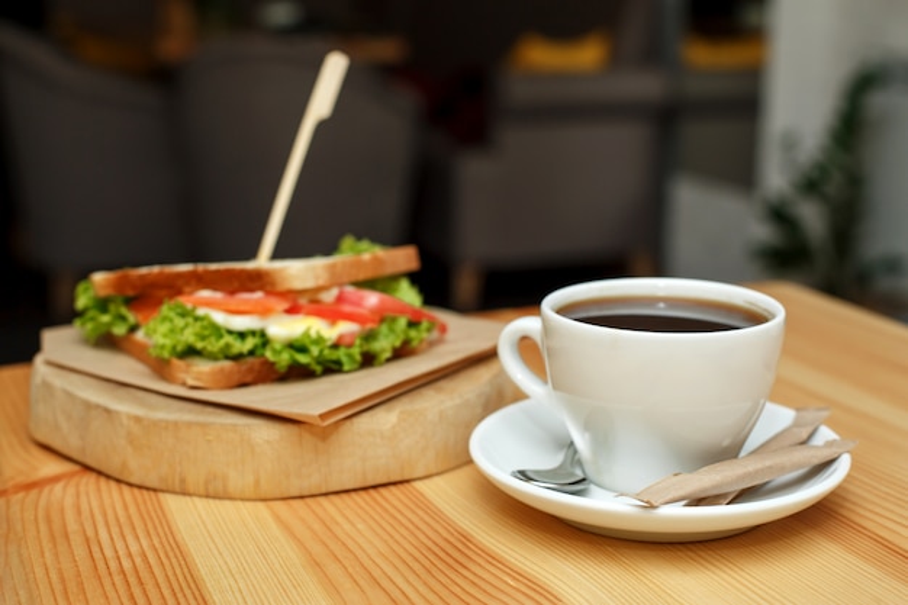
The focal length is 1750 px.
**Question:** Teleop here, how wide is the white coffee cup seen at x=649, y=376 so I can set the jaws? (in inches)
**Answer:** ~4.2 inches

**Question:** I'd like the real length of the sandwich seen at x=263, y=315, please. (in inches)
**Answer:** ~6.8 inches

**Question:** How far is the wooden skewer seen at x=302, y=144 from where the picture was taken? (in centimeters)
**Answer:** ~81.6 centimeters

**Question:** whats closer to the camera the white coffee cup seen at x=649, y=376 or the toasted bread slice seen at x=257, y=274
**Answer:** the white coffee cup

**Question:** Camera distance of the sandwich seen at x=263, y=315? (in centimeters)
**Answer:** ~82.3 centimeters

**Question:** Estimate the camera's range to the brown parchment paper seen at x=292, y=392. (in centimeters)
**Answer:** ~78.2 centimeters

